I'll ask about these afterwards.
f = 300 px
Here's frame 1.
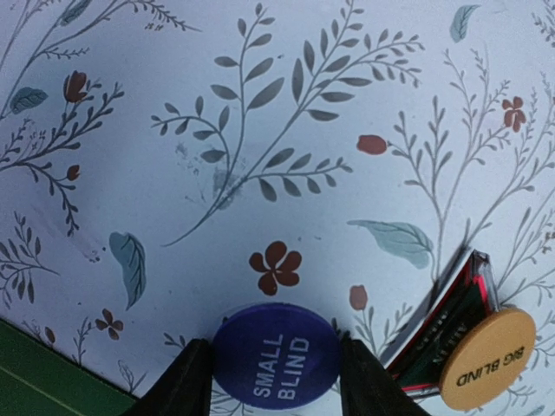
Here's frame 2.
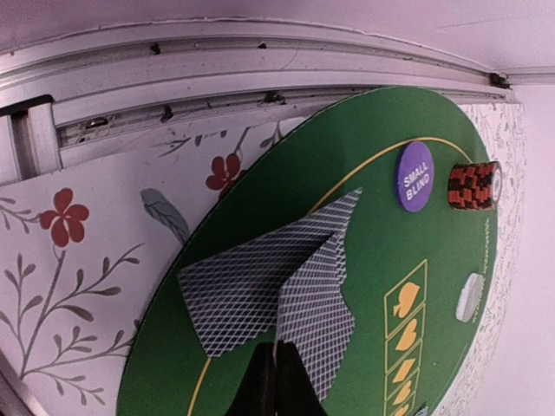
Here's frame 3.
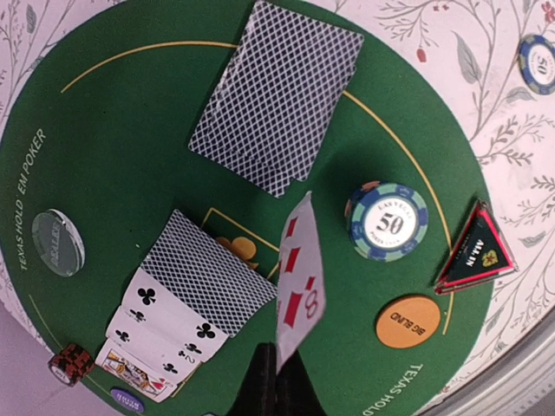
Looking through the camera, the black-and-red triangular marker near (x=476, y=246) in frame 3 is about 0.160 meters away.
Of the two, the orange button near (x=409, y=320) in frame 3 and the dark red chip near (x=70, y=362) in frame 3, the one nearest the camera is the orange button.
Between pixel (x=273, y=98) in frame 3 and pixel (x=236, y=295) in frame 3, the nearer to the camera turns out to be pixel (x=273, y=98) in frame 3.
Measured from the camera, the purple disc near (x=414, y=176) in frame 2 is 0.176 meters away.
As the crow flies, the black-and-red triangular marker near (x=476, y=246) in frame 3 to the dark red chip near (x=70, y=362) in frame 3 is 0.388 meters.
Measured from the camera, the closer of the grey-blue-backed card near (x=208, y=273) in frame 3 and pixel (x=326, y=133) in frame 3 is pixel (x=326, y=133) in frame 3.
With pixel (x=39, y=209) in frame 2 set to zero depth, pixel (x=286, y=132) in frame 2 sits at 0.048 meters.
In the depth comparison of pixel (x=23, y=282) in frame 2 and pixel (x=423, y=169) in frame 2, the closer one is pixel (x=23, y=282) in frame 2.
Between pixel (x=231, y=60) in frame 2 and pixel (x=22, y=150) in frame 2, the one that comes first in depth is pixel (x=22, y=150) in frame 2.
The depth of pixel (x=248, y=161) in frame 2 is 0.118 meters.
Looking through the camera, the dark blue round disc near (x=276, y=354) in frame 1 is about 0.091 meters away.
